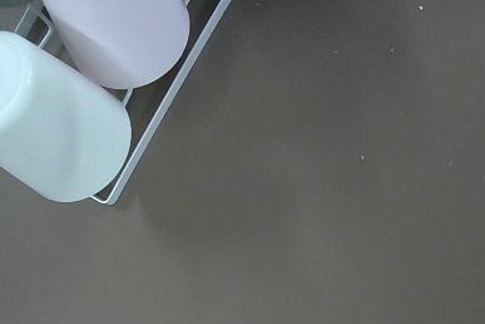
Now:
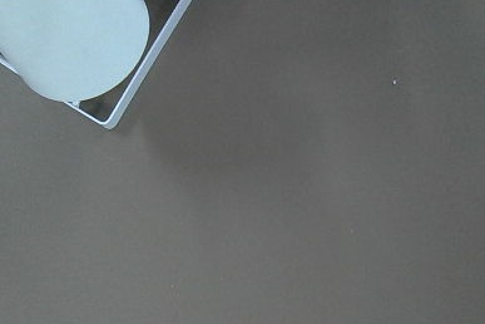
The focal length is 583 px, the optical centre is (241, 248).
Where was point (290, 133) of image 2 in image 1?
[269, 206]
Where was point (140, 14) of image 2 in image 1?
[121, 125]
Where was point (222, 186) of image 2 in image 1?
[210, 254]
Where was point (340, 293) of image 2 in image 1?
out of view
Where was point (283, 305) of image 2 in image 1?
out of view
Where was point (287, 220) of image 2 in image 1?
[268, 284]
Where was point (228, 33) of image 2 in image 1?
[213, 117]
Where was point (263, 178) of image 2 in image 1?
[246, 247]
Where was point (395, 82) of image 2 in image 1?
[363, 158]
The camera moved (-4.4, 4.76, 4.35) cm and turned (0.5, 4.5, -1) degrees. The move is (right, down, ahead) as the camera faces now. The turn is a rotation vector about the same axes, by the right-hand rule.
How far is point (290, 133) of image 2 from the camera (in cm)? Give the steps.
In image 1: (269, 206)
Lens distortion: small
Without the rotation = (269, 206) rotated by (-0.5, -4.5, 1) degrees = (224, 211)
Shift in y = 211 - 133 = 78 px
Pixels from centre = 211 - 248 = -37 px
Depth = (focal length * move down - pixels from centre * move ahead) / shift = (583 * 4.76 - (-37) * 4.35) / 78 = (2775.08 - (-160.95)) / 78 = 2936.03 / 78 = 37.6 cm
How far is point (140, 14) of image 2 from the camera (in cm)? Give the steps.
In image 1: (121, 125)
Lens distortion: small
Without the rotation = (121, 125) rotated by (-0.5, -4.5, 1) degrees = (75, 125)
Shift in y = 125 - 14 = 111 px
Pixels from centre = 125 - 248 = -123 px
Depth = (focal length * move down - pixels from centre * move ahead) / shift = (583 * 4.76 - (-123) * 4.35) / 111 = (2775.08 - (-535.05)) / 111 = 3310.13 / 111 = 29.8 cm
